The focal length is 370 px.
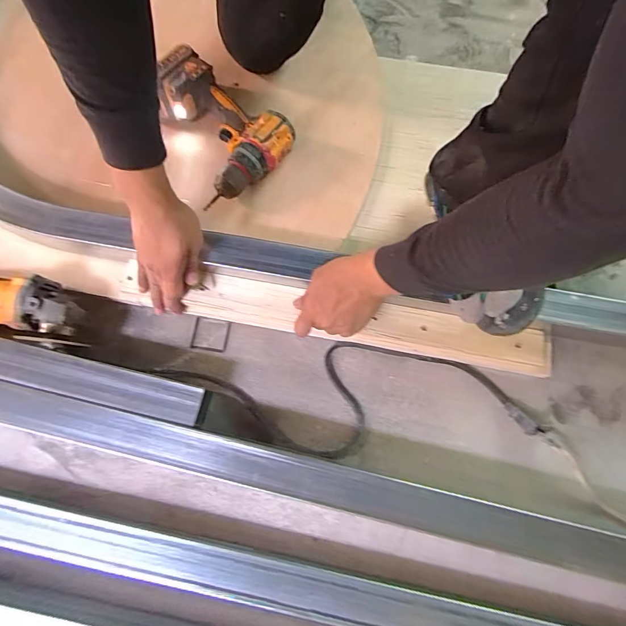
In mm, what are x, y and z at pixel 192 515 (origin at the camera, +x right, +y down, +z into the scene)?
(-152, 256, 465)

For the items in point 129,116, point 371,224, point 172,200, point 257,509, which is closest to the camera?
point 129,116

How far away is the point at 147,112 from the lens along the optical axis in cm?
37.8

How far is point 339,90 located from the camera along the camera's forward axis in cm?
65.7

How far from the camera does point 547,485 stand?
48.0 cm

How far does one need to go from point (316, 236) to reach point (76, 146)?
0.429 metres

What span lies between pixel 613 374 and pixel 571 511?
19.9cm

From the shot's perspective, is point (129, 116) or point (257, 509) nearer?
point (129, 116)

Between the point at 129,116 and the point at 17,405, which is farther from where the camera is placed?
the point at 17,405

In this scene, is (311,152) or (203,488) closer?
(203,488)

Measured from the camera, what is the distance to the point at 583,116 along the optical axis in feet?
0.648

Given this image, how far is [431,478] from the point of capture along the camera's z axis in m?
0.489

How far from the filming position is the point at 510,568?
0.446m

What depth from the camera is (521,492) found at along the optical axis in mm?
476

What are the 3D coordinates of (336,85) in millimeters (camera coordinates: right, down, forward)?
(42, -407, 660)

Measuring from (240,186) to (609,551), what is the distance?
26.26 inches

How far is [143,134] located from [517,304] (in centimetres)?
48.4

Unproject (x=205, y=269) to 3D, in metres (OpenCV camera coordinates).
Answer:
(-0.153, -0.062, 0.523)

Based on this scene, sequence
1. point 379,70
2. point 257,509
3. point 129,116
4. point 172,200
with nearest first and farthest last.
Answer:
point 129,116 → point 172,200 → point 257,509 → point 379,70

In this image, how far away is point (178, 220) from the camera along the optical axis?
0.435 metres

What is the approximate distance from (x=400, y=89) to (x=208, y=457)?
69.0 centimetres

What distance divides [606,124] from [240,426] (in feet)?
1.542

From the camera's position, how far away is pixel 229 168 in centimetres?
52.9
